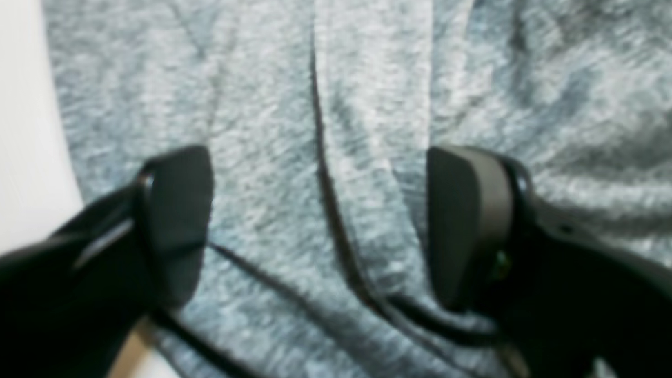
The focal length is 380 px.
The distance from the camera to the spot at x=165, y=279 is 7.9cm.
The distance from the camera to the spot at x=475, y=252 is 7.7cm.
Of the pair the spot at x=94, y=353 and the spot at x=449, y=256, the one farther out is the spot at x=449, y=256.
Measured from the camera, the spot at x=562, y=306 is 6.8cm away.
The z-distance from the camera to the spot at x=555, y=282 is 7.0cm.
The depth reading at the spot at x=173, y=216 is 8.2cm.
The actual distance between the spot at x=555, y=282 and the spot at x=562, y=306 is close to 0.4cm.
